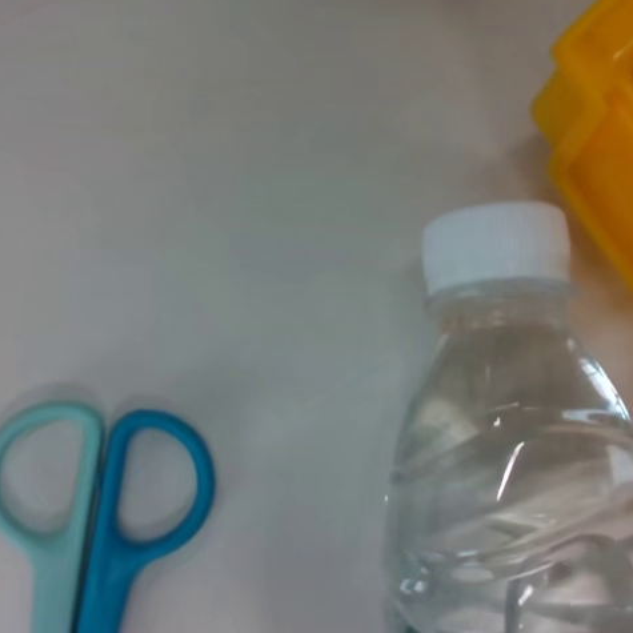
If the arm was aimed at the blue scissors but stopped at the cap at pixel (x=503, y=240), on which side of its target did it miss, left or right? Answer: right
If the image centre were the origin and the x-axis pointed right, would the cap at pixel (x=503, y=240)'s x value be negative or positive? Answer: positive
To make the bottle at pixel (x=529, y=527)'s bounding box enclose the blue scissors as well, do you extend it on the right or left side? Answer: left
